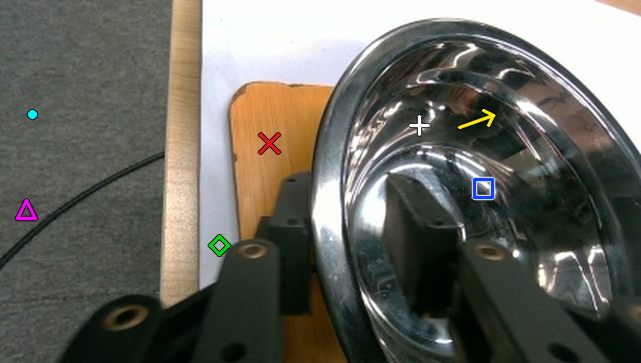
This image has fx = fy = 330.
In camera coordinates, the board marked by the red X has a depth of 12.2 centimetres.
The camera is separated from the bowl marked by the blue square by 13.7 centimetres.
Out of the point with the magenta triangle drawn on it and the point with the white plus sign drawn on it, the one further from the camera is the point with the magenta triangle drawn on it.
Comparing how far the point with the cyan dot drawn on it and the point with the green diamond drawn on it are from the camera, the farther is the point with the cyan dot drawn on it.
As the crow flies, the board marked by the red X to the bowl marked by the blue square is 9.0 centimetres.
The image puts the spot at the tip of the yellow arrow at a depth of 12.8 centimetres.
